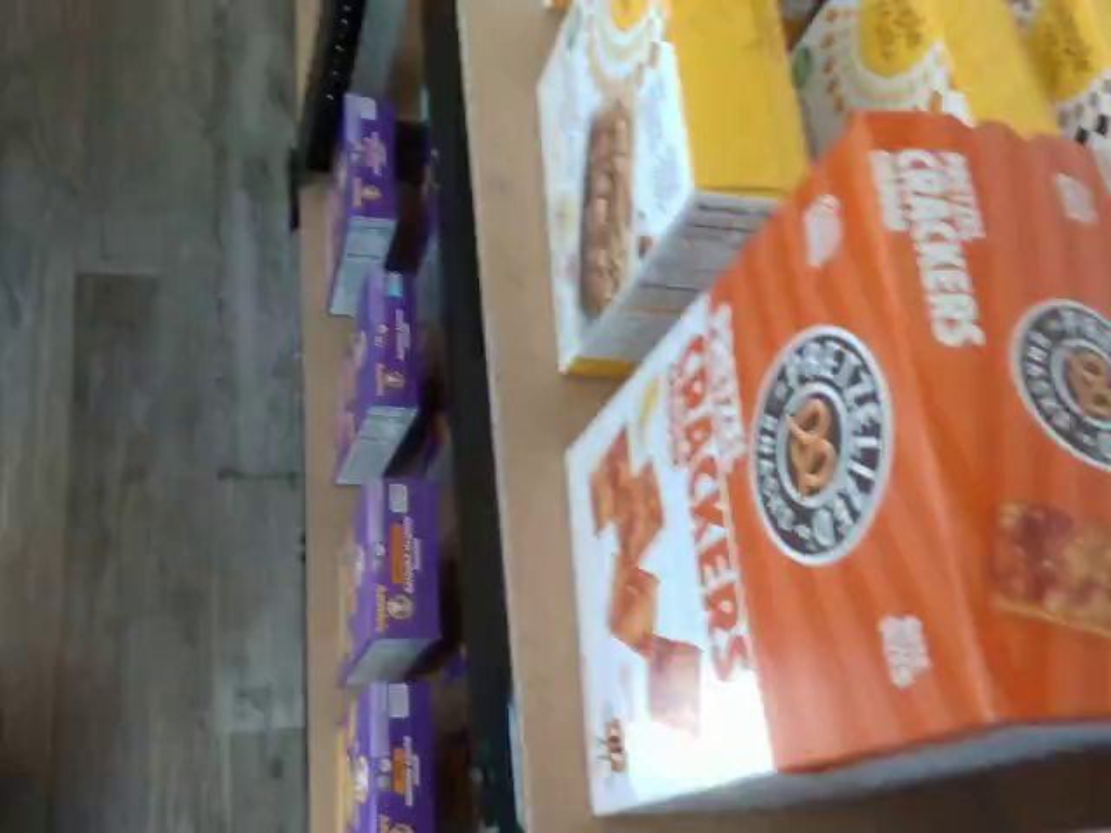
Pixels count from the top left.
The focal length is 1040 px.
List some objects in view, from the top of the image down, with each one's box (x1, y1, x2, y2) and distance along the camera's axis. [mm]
1. yellow and white box: [538, 0, 805, 377]; 343 mm
2. purple box: [328, 94, 398, 316]; 971 mm
3. orange cracker box: [568, 113, 1111, 814]; 232 mm
4. purple box: [335, 269, 420, 484]; 908 mm
5. purple box: [340, 477, 441, 687]; 852 mm
6. purple box: [342, 682, 436, 833]; 798 mm

